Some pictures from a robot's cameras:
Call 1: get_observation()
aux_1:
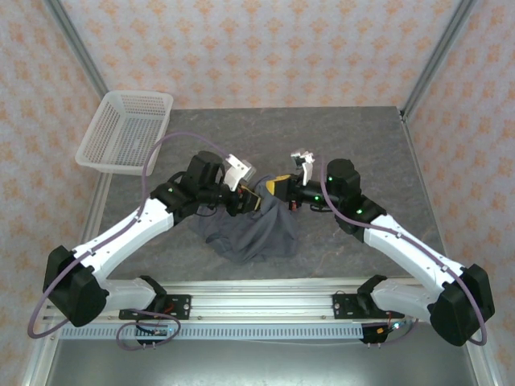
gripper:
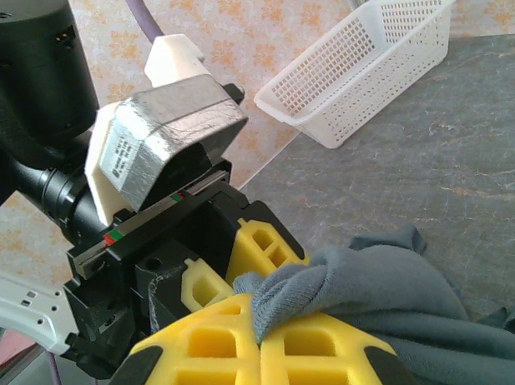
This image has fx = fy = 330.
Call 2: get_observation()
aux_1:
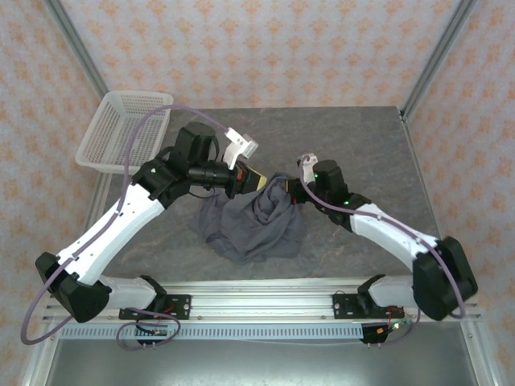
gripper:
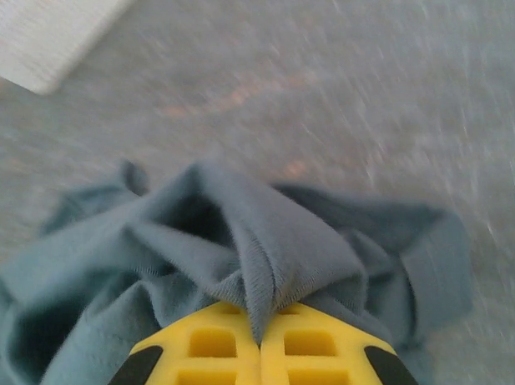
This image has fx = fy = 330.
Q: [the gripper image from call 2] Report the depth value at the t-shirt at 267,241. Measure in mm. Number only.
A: 85
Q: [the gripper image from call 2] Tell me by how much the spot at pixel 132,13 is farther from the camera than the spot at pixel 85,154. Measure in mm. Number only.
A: 110
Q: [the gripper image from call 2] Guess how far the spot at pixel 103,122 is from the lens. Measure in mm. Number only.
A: 394
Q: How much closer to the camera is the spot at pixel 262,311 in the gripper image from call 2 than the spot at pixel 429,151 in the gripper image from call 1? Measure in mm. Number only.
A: 385
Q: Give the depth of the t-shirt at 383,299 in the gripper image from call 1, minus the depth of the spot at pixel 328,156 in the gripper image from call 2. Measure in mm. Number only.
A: -181
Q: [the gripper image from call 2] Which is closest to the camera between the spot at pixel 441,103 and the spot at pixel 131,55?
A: spot at pixel 441,103
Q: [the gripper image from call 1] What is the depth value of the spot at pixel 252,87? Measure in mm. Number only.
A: 716
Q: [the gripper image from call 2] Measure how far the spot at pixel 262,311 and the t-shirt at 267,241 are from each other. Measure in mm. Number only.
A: 19
